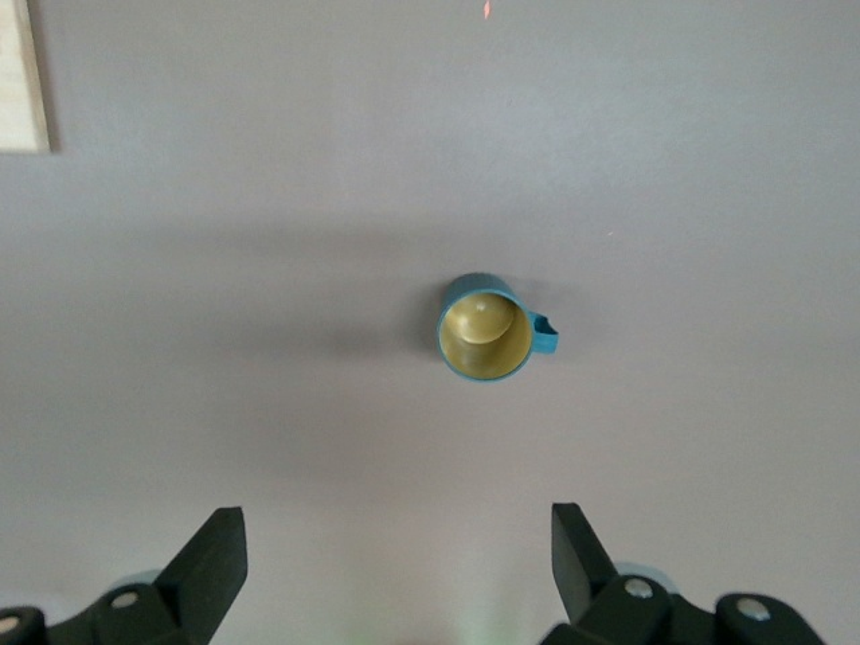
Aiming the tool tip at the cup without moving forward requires 7 cm right and 1 cm up.
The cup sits 53 cm from the camera.
